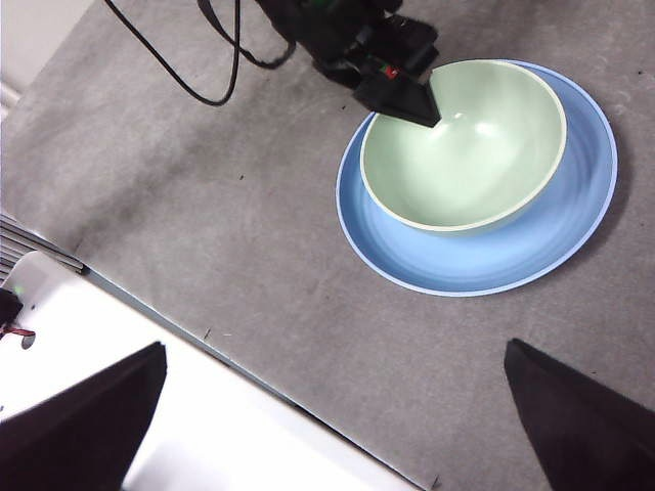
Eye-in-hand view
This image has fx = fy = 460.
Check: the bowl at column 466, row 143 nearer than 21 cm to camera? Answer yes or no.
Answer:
No.
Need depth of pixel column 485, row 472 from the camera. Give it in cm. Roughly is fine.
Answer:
29
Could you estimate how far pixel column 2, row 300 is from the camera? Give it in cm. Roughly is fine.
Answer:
49
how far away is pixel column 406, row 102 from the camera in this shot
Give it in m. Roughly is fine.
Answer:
0.34
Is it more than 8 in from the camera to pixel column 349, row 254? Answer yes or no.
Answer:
Yes.
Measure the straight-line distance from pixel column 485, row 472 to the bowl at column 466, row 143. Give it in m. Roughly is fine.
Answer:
0.24
